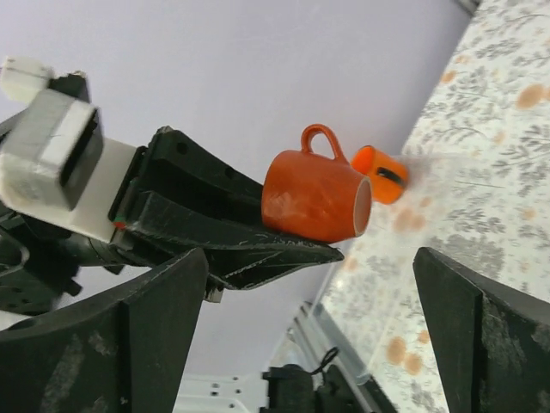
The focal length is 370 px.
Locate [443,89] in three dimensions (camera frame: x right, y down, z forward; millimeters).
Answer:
(326, -227, 687)

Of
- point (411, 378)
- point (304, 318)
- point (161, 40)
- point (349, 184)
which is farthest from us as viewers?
point (304, 318)

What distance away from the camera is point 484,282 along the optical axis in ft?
0.318

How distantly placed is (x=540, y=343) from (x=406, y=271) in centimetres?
53.5

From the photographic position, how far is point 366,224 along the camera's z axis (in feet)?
0.738

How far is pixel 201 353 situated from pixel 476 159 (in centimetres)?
66.1

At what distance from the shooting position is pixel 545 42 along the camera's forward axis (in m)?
0.501

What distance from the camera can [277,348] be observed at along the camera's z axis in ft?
2.781

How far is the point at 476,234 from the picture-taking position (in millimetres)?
471

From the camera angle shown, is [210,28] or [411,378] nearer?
[411,378]

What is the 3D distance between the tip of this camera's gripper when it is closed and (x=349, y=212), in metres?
0.069

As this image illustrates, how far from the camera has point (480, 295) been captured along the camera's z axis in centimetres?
8.8

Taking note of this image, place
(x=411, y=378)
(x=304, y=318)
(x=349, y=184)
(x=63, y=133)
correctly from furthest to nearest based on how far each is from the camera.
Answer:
(x=304, y=318) > (x=411, y=378) > (x=349, y=184) > (x=63, y=133)

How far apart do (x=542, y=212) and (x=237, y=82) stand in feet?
1.743

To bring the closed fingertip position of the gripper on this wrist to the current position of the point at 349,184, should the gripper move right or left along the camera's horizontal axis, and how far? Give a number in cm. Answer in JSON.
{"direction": "right", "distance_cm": 2.9}

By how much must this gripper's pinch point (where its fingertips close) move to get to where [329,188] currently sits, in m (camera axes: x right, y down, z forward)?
(0.017, -0.031, 0.063)

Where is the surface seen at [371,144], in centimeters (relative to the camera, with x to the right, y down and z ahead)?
(20.5, -13.2, 77.1)

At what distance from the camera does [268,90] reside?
0.707 meters

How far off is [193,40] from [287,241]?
0.561 meters

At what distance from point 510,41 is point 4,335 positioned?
28.48 inches

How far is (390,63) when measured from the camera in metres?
0.740

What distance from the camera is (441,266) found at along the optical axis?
116mm

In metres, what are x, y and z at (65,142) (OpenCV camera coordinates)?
(-0.087, -0.027, 0.164)

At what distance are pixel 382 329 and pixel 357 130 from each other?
0.401 m

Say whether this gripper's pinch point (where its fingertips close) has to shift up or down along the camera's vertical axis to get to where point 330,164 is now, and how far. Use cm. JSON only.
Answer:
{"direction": "up", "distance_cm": 4.5}

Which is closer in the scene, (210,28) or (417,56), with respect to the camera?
(210,28)

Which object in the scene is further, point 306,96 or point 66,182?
point 306,96
